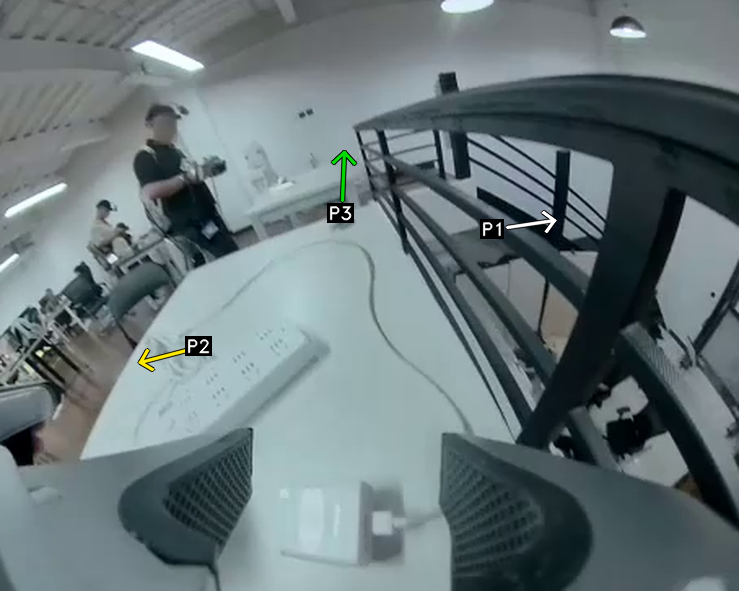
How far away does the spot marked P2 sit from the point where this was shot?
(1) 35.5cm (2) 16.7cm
(1) 35.5cm
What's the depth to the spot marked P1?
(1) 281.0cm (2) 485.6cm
(1) 281.0cm
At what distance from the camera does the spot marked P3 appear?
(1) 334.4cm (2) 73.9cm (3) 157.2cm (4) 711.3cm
(1) 334.4cm
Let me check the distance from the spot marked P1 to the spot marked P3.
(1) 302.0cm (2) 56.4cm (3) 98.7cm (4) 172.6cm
(1) 302.0cm
